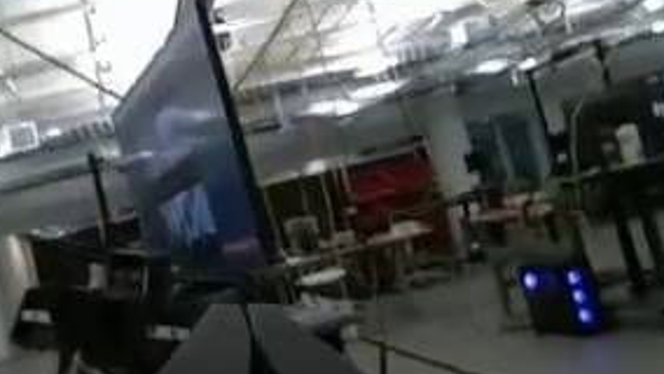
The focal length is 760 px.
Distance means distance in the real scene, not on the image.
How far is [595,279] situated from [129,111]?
438.8 centimetres

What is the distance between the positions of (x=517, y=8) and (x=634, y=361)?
116.46 inches

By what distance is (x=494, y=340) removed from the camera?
5.49 meters

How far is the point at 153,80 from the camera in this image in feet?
4.64

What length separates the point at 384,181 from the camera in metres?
6.34

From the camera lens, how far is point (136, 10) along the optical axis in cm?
525.8

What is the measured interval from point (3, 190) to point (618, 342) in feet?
14.21

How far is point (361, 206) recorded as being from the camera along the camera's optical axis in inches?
248.03

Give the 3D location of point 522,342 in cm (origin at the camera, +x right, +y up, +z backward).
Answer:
(119.6, -101.4, -526.2)

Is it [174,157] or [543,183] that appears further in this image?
[543,183]

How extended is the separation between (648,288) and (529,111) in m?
1.63

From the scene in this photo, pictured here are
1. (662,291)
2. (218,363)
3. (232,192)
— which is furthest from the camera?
(662,291)

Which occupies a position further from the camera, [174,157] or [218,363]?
[174,157]

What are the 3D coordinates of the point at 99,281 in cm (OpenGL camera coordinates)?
(-21.2, -8.6, -66.6)

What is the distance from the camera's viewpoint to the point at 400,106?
6.32 meters

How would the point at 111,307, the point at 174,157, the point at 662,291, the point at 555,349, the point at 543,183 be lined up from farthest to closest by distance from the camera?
the point at 543,183, the point at 662,291, the point at 555,349, the point at 174,157, the point at 111,307

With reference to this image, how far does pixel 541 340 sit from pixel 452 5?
8.466 feet

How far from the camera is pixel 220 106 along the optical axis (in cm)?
114.9

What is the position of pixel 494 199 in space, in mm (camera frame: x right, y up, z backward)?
(1201, -103, -6221)

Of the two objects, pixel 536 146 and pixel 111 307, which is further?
pixel 536 146

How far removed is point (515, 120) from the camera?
20.772 ft

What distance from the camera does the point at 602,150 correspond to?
16.688 ft

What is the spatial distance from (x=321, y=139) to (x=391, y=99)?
634 millimetres
